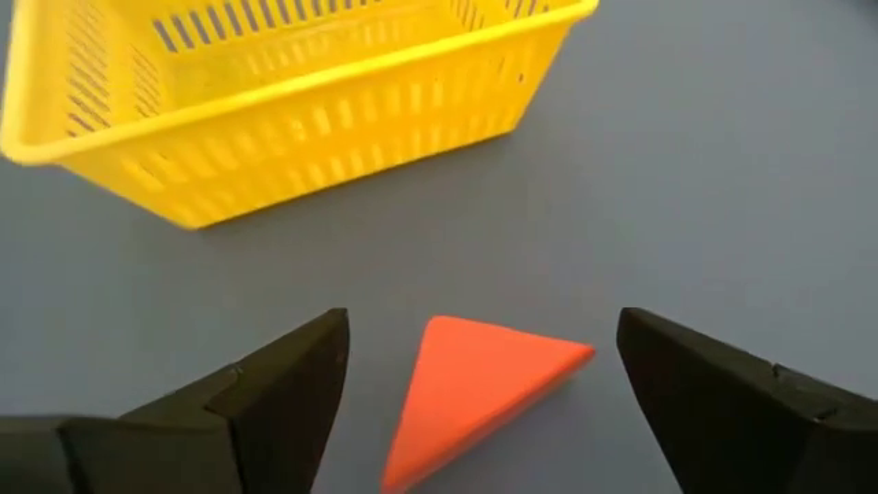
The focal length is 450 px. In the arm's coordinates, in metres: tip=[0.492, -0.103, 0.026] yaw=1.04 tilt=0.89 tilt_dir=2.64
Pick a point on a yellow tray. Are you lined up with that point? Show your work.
Yellow tray: at (275, 95)
Spot straight below the gripper: (482, 325)
Error right in the image ≈ -0.049 m
Error up in the image ≈ 0.046 m
Image right, in the arm's axes = (cos(yaw), sin(yaw)) = (cos(1.04), sin(1.04)) = (0.506, 0.862)
Image up, in the arm's axes = (-sin(yaw), cos(yaw)) = (-0.862, 0.506)
Move = error right × image right + error up × image up = -0.049 × (0.506, 0.862) + 0.046 × (-0.862, 0.506) = (-0.064, -0.019) m
Goal = tip + move = (0.492, -0.103) + (-0.064, -0.019) = (0.428, -0.122) m
Distance to move = √((-0.064)² + (-0.019)²) = 0.067 m
Lined up (within 0.02 m)? 0.067 ≥ 0.02, so no
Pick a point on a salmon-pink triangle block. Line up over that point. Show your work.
Salmon-pink triangle block: at (475, 391)
Spot straight below the gripper: (482, 325)
Error right in the image ≈ -0.003 m
Error up in the image ≈ -0.017 m
Image right, in the arm's axes = (cos(yaw), sin(yaw)) = (cos(1.04), sin(1.04)) = (0.506, 0.862)
Image up, in the arm's axes = (-sin(yaw), cos(yaw)) = (-0.862, 0.506)
Move = error right × image right + error up × image up = -0.003 × (0.506, 0.862) + (-0.017) × (-0.862, 0.506) = (0.013, -0.011) m
Goal = tip + move = (0.492, -0.103) + (0.013, -0.011) = (0.505, -0.114) m
Distance to move = √(0.013² + (-0.011)²) = 0.017 m
Lined up to begin with (within 0.02 m)? 0.017 < 0.02, so yes
